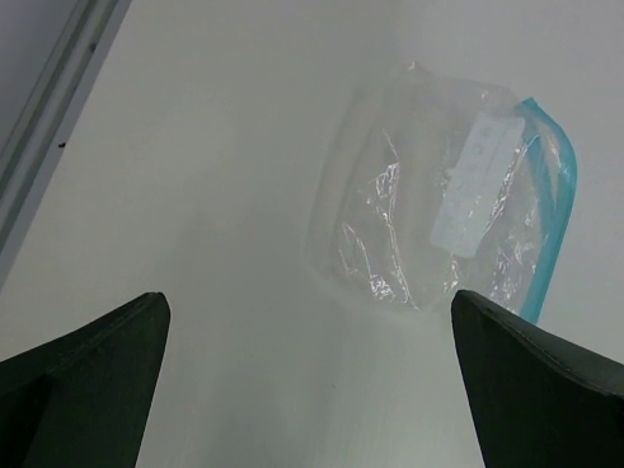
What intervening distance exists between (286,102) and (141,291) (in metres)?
0.217

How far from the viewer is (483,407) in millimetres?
124

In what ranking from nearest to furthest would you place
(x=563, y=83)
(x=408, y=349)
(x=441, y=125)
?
1. (x=408, y=349)
2. (x=441, y=125)
3. (x=563, y=83)

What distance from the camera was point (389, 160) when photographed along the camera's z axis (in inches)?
17.91

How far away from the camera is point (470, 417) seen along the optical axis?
38.3 cm

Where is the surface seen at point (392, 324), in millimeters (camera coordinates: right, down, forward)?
(65, 74, 403)

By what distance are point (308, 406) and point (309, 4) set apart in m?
0.392

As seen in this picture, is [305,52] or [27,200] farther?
[305,52]

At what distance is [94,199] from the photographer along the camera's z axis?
0.419 metres

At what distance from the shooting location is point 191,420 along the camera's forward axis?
14.38 inches

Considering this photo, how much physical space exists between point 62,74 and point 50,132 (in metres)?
0.064

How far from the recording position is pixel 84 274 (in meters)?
0.396

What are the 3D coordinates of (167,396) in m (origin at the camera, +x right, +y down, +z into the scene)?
(-0.109, 0.122, 0.370)

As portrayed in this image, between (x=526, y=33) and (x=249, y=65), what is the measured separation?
0.294m

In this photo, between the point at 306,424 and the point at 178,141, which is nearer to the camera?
the point at 306,424

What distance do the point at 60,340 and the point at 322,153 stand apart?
366 millimetres

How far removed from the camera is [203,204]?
425 millimetres

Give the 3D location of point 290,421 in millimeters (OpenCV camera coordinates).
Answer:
(-16, 141, 371)

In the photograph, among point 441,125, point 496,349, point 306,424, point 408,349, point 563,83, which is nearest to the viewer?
point 496,349

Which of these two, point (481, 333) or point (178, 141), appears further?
point (178, 141)

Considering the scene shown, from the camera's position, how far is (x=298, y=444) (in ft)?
1.200

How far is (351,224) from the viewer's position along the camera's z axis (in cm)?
43.0

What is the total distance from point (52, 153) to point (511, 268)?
0.412 meters
